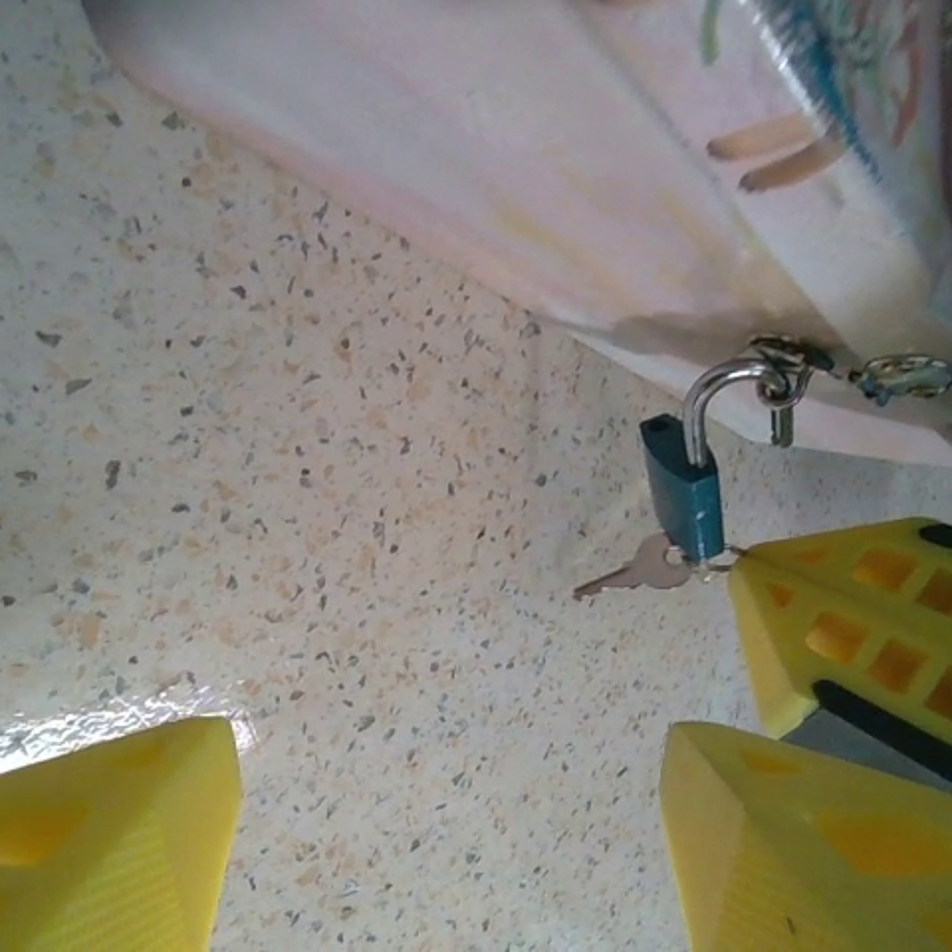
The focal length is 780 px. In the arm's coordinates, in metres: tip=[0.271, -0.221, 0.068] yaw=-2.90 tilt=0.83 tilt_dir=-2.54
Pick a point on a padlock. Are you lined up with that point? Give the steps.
Padlock: pixel (683, 471)
Going straight down, the gripper lands at: (211, 625)
Error right in the picture ≈ 0.086 m
Error up in the picture ≈ 0.020 m
Picture right, in the arm's axes = (cos(yaw), sin(yaw)) = (cos(-2.90), sin(-2.90)) = (-0.971, -0.239)
Picture up, in the arm's axes = (-sin(yaw), cos(yaw)) = (0.239, -0.971)
Move = error right × picture right + error up × picture up = 0.086 × (-0.971, -0.239) + 0.020 × (0.239, -0.971) = (-0.079, -0.040) m
Goal = tip + move = (0.271, -0.221) + (-0.079, -0.040) = (0.192, -0.261) m
Distance to move = √((-0.079)² + (-0.040)²) = 0.089 m
Lined up (within 0.02 m)? 0.089 ≥ 0.02, so no
